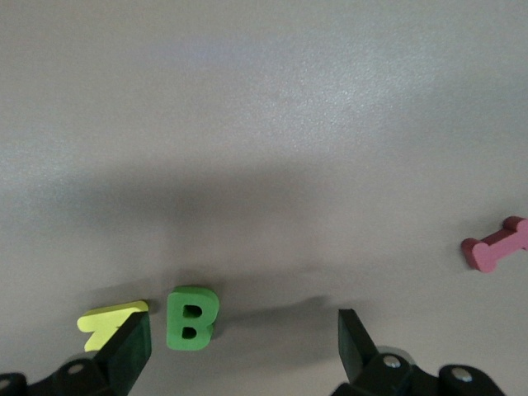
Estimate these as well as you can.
Q: How much should the hand move in the plane at right angles to the fingers to point right at the yellow letter at 108,324? Measure in millimetres. Tell me briefly.
A: Just 69 mm left and 3 mm down.
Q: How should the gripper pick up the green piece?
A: Pinch it gently by its outer sides.
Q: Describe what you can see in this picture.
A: A few small colourful objects rest on a plain grey surface, including a green letter B, a yellow piece that looks like a letter, and a pink bone-shaped piece at the right edge. Two black gripper fingers reach in from the bottom, and one of them partly covers the yellow piece.
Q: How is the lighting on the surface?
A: Soft and rather dim, with blurry shadows and a faint glare near the top.
